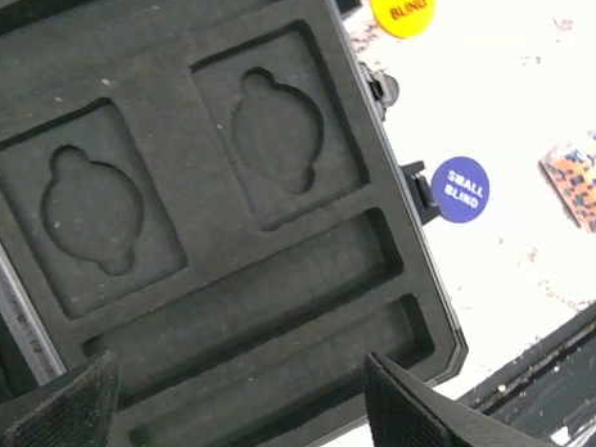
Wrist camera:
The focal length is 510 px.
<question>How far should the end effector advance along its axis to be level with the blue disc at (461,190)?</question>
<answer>208 mm</answer>
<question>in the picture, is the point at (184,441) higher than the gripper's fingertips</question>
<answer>nope</answer>
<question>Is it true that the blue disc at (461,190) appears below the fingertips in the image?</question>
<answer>nope</answer>
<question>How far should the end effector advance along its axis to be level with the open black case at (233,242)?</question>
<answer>108 mm</answer>
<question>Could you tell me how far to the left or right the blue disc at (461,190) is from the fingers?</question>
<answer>right 149 mm</answer>
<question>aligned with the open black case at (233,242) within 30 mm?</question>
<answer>nope</answer>
